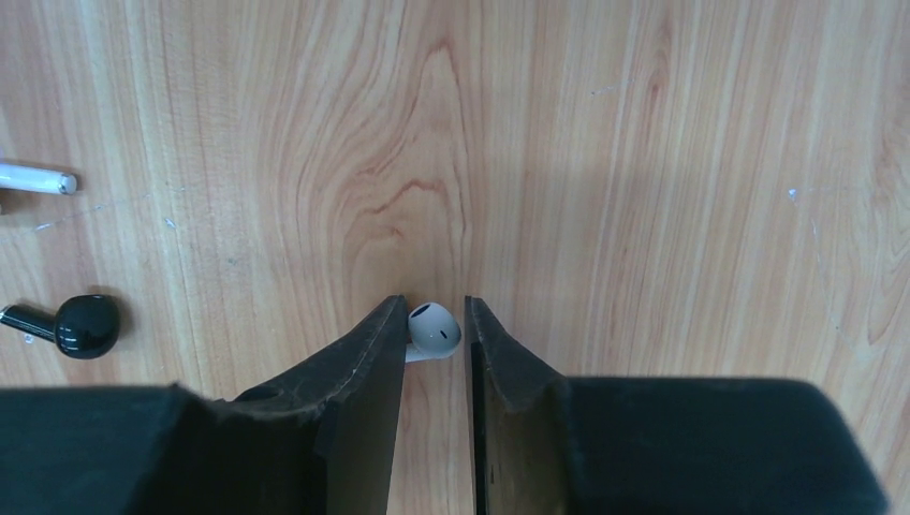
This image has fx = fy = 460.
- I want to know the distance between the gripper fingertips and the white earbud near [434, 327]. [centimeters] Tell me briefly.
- Approximately 0.6 cm.
